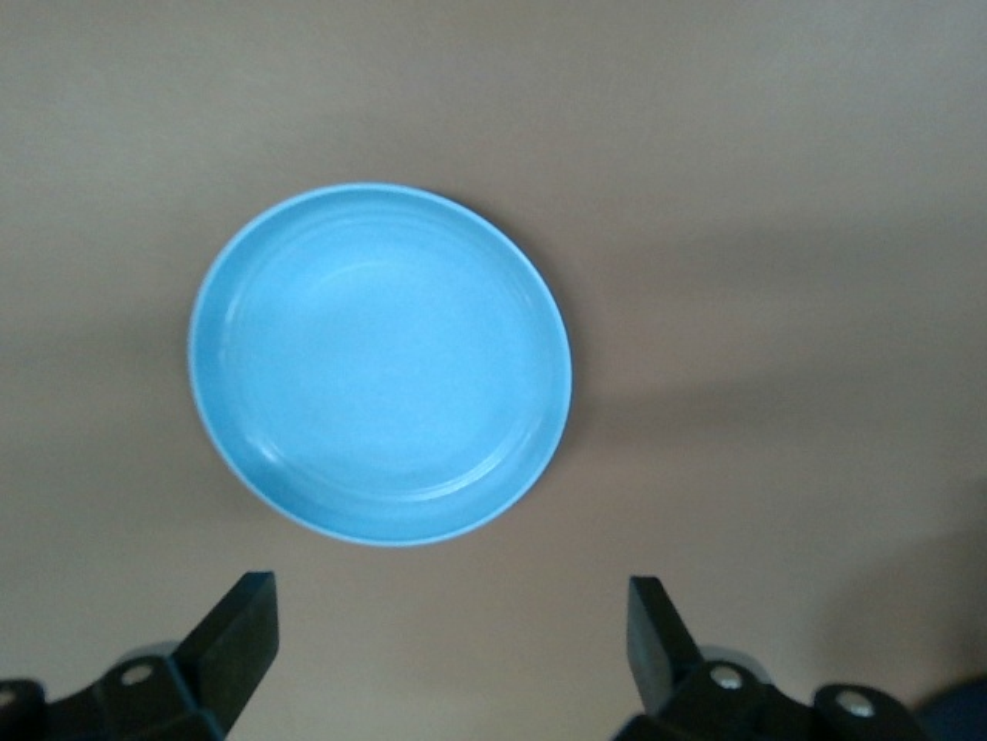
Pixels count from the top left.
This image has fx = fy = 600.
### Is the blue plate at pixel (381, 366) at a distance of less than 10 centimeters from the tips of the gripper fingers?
No

